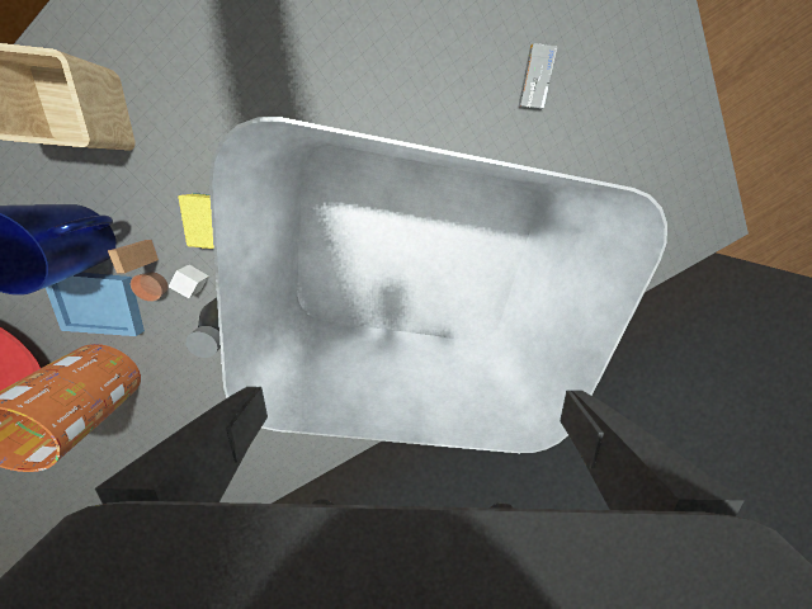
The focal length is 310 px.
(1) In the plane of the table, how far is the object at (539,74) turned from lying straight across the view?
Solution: 85°
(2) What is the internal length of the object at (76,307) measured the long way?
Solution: 8 cm
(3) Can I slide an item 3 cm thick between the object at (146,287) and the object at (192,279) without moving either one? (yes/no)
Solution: no
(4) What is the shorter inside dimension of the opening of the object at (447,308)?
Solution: 25 cm
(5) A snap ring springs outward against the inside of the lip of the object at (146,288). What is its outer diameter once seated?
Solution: 4 cm
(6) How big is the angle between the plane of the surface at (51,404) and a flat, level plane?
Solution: 90°
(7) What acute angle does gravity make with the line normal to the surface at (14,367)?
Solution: 0°
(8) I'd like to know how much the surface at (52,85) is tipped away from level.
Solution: 0°
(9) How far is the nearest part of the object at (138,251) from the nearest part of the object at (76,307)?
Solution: 4 cm
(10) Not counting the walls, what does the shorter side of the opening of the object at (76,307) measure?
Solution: 7 cm
